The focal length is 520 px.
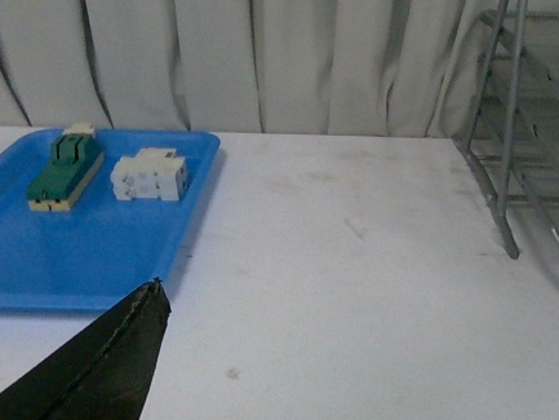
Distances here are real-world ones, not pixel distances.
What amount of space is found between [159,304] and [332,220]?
478 millimetres

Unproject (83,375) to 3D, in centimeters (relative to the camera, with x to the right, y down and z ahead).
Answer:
(-2.8, 2.3, 7.7)

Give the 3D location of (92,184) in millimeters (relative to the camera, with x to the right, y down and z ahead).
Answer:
(-224, -32, 636)

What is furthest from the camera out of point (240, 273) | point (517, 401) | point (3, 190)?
point (3, 190)

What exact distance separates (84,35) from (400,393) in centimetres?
57.8

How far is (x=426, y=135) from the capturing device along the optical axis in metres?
0.73

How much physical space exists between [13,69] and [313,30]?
1.335 ft

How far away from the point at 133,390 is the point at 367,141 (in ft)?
2.21

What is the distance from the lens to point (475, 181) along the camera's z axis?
0.64 meters

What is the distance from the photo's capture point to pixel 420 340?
1.402 feet

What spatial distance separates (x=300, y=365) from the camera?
0.41 metres

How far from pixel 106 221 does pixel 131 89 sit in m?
0.23

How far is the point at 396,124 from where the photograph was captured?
0.72 m

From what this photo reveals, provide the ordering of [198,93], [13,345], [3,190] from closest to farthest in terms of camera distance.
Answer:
[13,345] < [3,190] < [198,93]

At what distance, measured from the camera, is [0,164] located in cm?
63.3

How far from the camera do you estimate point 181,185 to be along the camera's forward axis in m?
0.60

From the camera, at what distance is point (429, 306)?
45.9cm

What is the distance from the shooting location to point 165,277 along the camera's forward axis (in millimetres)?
456

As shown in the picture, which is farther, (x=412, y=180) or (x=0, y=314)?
(x=412, y=180)

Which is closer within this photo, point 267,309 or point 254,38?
point 267,309

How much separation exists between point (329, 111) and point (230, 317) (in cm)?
36.5

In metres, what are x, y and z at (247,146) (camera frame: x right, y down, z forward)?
(-0.044, -0.089, 0.724)

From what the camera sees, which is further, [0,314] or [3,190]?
[3,190]
